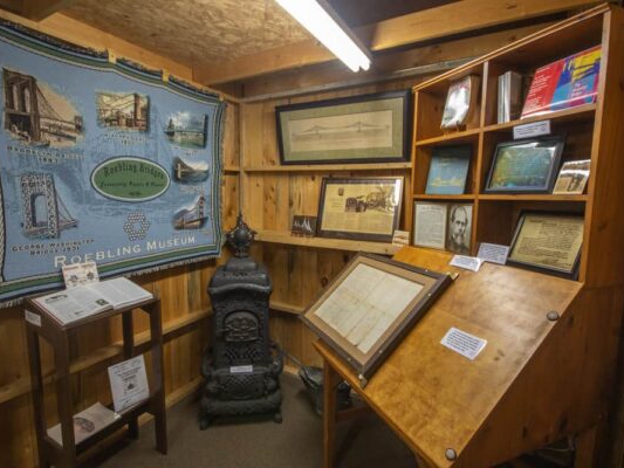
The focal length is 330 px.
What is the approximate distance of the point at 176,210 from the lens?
2.16m

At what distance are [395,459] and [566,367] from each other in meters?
1.21

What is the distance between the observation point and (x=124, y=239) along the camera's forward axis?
1.85 m

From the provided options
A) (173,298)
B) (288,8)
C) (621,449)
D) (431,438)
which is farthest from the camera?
(173,298)

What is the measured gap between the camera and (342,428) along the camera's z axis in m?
2.13

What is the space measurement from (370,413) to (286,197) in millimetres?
1656

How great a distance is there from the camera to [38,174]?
1.48 meters

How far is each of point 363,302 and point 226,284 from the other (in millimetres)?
956

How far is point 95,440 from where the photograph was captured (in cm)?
160

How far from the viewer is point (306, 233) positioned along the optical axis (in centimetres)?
248

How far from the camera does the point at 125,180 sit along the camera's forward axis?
185 cm

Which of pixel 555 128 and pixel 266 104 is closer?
pixel 555 128

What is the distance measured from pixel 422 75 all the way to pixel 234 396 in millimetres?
2347

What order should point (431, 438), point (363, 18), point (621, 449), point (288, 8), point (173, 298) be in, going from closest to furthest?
1. point (431, 438)
2. point (288, 8)
3. point (621, 449)
4. point (363, 18)
5. point (173, 298)

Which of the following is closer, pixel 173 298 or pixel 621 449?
pixel 621 449

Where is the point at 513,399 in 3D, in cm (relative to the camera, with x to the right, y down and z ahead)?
(60, 49, 98)

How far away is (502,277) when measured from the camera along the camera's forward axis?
1.28 metres

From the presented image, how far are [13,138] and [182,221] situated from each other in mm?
966

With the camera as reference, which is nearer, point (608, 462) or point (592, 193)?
point (592, 193)

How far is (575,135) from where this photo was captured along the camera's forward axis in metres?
1.36

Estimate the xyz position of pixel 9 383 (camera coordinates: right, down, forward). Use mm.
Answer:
(-1406, 695, 1499)

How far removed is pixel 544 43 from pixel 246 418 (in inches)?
101

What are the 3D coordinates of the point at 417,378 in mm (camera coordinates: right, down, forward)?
(361, 497, 1136)
